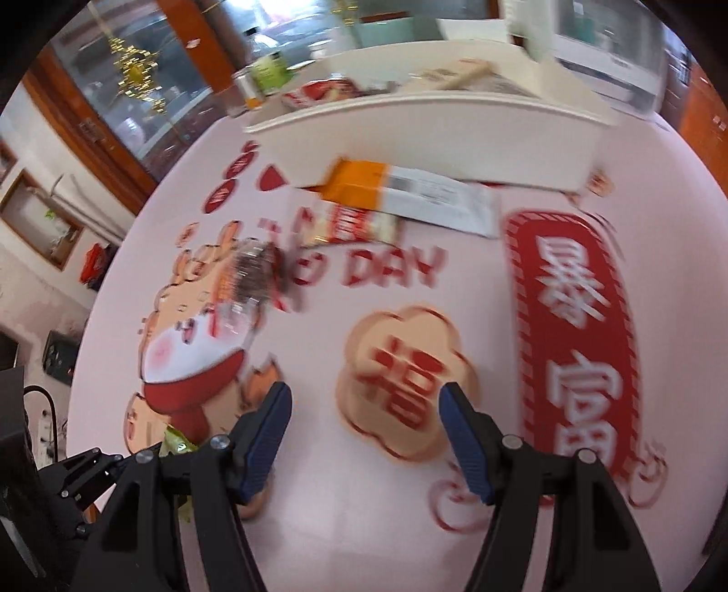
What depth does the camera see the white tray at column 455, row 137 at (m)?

0.167 metres

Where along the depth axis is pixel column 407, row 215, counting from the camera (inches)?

7.4 inches

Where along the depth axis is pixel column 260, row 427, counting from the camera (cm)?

8.4 centimetres

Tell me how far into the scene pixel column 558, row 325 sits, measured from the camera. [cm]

14.3 centimetres

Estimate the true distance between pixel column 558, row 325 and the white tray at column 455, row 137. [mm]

149 millimetres

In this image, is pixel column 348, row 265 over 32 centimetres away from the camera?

nope

